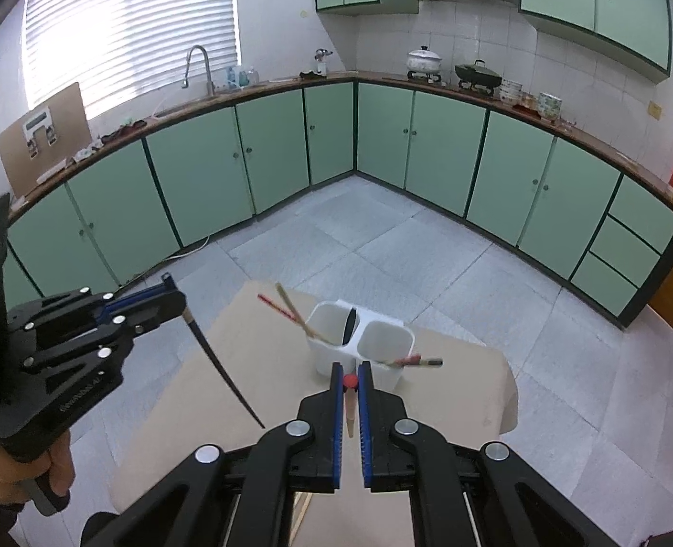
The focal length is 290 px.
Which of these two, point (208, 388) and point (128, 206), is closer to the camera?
point (208, 388)

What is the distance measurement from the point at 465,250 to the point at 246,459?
163.9cm

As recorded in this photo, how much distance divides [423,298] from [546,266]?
0.786 m

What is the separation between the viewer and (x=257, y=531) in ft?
0.120

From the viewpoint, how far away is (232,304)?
0.606 m

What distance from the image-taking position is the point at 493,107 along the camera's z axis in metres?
1.135

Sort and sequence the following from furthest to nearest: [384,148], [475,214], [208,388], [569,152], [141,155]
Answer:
[384,148] > [475,214] > [141,155] > [569,152] > [208,388]

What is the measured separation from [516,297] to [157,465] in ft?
4.972

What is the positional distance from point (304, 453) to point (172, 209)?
62.94 inches

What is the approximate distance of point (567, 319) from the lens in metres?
1.128

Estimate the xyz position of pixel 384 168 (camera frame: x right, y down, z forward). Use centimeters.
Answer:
(32.7, -73.6, 193.1)

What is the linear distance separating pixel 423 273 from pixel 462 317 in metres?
0.300

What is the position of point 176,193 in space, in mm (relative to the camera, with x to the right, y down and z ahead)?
(-828, -426, 1325)

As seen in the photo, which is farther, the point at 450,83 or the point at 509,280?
the point at 450,83

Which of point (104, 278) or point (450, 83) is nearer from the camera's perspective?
point (104, 278)

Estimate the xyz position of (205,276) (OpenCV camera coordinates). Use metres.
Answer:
(-0.683, 0.008, 1.420)

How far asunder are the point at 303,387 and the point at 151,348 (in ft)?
3.293

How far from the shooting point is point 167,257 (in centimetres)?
147.3

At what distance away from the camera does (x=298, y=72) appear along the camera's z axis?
6.128 ft

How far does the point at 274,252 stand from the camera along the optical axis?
60.45 inches

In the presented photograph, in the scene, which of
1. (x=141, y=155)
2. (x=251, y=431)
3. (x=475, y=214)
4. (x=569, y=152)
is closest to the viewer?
(x=251, y=431)

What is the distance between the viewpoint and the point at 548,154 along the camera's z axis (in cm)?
103.9

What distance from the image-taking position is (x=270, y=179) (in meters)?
1.676
